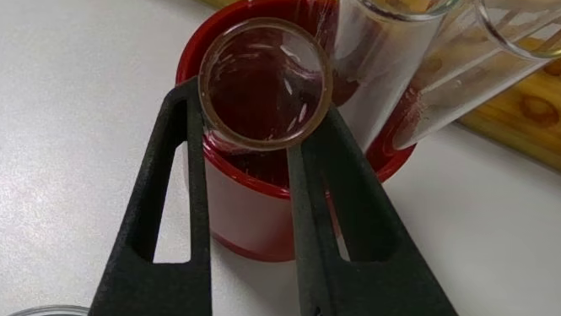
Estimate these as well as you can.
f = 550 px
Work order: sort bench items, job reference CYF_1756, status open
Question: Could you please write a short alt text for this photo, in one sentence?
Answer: A black gripper holds a clear glass vessel above a red cup on a pale surface.

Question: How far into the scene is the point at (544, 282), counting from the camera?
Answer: ~264 millimetres.

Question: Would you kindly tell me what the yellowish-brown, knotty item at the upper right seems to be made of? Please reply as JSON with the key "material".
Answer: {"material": "wood"}

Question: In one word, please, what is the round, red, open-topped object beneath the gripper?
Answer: Cup

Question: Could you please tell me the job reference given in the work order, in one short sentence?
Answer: The job reference is CYF_1756.

